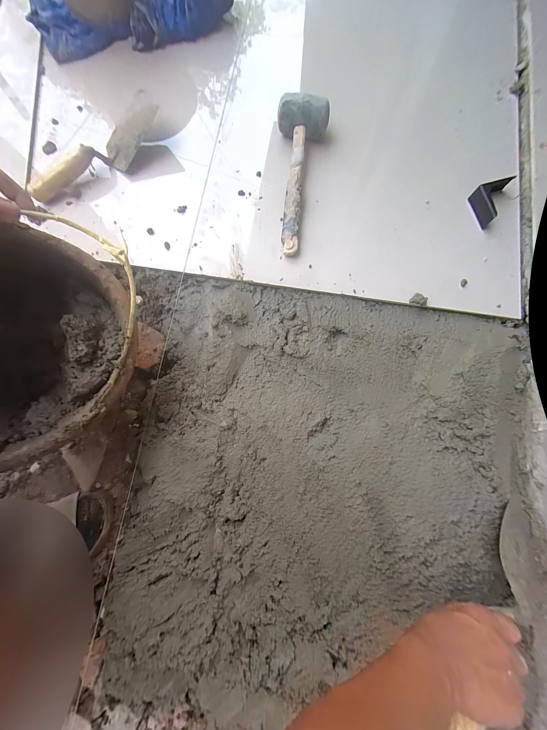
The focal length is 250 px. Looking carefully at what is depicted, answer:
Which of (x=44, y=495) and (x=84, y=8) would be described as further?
(x=84, y=8)

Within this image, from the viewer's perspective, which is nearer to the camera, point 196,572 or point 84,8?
point 196,572

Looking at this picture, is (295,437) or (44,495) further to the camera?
(44,495)

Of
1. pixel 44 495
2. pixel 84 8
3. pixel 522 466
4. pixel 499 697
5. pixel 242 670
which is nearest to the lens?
pixel 499 697

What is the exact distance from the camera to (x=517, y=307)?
0.426m

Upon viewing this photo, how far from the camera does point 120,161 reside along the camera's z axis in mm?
493

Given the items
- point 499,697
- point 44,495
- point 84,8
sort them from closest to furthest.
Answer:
point 499,697 < point 44,495 < point 84,8

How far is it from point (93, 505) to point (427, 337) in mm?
644

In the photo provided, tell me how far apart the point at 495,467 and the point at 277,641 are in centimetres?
41.4

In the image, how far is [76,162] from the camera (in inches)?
19.03

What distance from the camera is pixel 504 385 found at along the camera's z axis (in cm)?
41.4

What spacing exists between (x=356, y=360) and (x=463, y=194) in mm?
395

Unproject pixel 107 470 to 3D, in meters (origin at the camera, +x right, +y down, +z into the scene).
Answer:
(-0.288, 0.183, 0.432)

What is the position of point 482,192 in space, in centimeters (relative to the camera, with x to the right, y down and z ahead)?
(37.5, -30.9, 44.9)

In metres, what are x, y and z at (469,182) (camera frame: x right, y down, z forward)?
(0.382, -0.356, 0.487)

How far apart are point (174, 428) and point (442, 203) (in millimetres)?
641

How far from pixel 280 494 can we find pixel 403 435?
0.706 feet

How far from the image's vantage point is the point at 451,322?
439 millimetres

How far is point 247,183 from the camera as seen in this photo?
0.491 meters

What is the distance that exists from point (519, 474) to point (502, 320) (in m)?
0.253

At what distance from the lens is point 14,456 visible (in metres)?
0.296

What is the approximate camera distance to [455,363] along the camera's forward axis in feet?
1.367

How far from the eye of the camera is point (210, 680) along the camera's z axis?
13.54 inches
